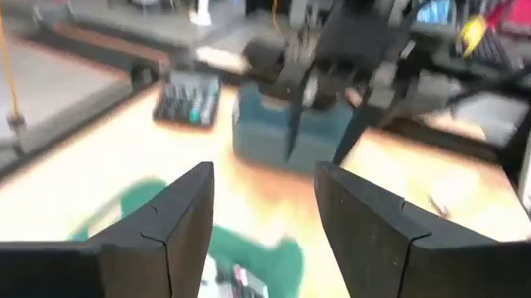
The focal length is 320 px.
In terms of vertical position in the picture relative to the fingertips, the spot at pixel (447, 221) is further down.
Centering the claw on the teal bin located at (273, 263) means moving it 1.2 inches to the right and 7.9 inches down.
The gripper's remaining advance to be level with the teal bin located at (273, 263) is 6.7 inches.
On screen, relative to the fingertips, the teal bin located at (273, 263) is lower.
